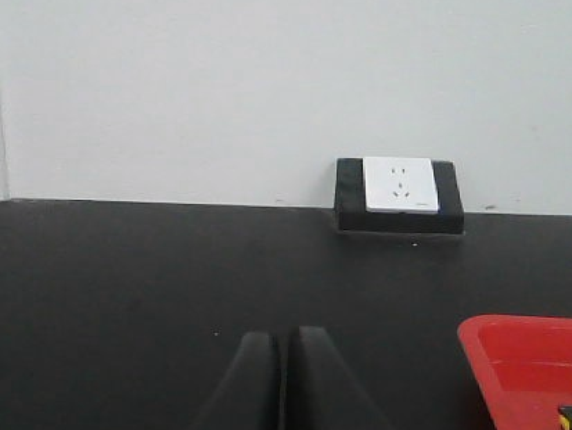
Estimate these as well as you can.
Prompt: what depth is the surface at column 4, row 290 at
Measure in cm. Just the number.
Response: 62.2

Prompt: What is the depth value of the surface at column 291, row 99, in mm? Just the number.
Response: 844

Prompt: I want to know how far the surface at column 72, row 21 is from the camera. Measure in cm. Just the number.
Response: 81.6

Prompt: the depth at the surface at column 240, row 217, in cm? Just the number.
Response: 83.6

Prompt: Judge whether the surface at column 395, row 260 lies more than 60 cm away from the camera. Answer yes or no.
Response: yes

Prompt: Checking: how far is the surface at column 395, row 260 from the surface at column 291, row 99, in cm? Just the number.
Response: 25.1

